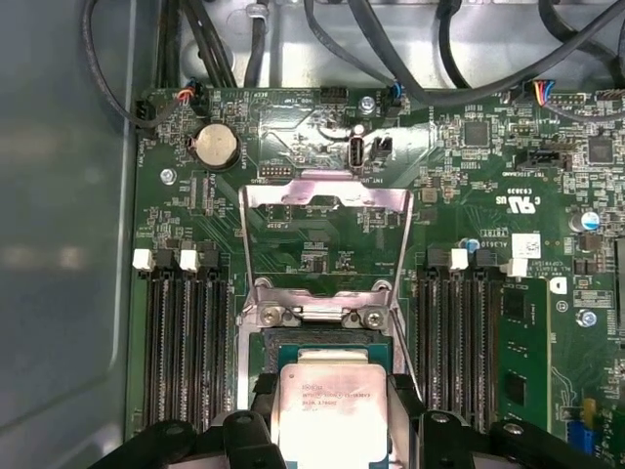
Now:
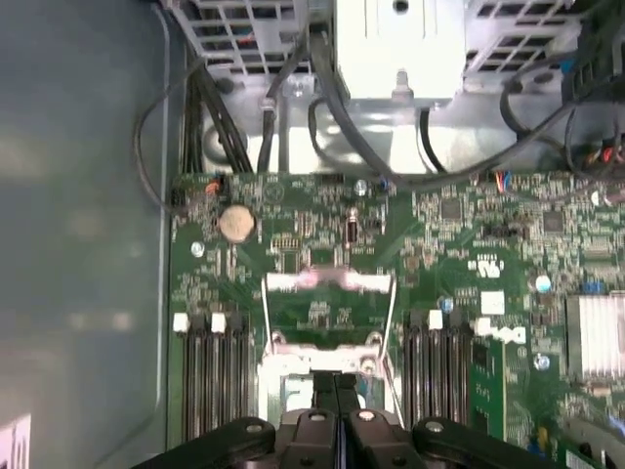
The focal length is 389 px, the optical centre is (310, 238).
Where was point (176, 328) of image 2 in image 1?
[137, 266]
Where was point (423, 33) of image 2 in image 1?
out of view
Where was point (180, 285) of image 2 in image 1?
[146, 221]
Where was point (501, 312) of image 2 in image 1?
[537, 256]
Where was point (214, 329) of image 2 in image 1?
[183, 266]
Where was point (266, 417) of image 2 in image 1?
[247, 381]
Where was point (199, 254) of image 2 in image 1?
[170, 182]
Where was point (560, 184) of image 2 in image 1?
[609, 104]
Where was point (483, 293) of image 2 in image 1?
[515, 235]
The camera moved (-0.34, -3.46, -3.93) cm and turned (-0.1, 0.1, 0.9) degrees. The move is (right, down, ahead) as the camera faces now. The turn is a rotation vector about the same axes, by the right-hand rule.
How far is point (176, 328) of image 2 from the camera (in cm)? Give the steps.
In image 1: (137, 266)
Lens distortion: small
With the camera's turn undone = (137, 266) rotated by (0.1, -0.1, -0.9) degrees = (137, 268)
Disparity in y = 268 - 328 = -60 px
Pixels from centre = 268 - 238 = 30 px
Depth = (focal length × move down - pixels from centre × move ahead) / disparity = (389 × (-3.46) - 30 × (-3.93)) / (-60) = (-1345.94 - (-117.9)) / (-60) = -1228.04 / (-60) = 20.5 cm
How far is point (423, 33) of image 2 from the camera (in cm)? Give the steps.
In image 1: out of view, so can't triangulate
Estimated depth ≈ 14.5 cm
